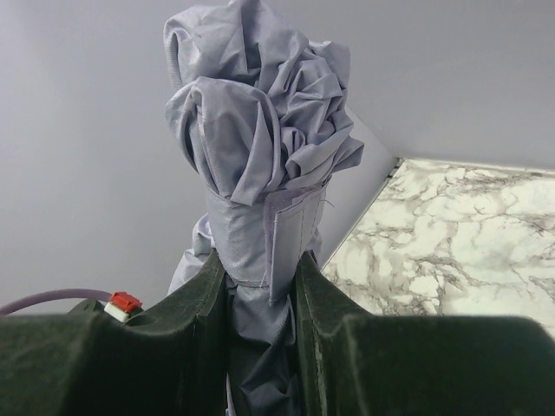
(1) Distance of the surface at (453,154) relative to the surface at (507,68)? Round it.
Solution: Around 29 cm
(2) Distance of the surface at (266,58) relative to the surface at (289,270)? Round it.
Solution: Around 6 cm
(3) Distance of the surface at (289,144) relative to the surface at (437,127)? Round it.
Solution: Around 66 cm
(4) Checking: how far is the surface at (425,186) from my camera right now? Round it.
Solution: Around 73 cm
(5) How far off is the surface at (437,127) from whoever took this picture? Round it.
Solution: Around 66 cm
(6) Find the distance between the surface at (289,270) and the camera. Round it.
Solution: Around 11 cm
(7) What distance is the surface at (507,68) from the camera at? Round it.
Solution: Around 43 cm
(8) Can you tell how far the surface at (289,144) is from the camera? Round it.
Solution: Around 10 cm
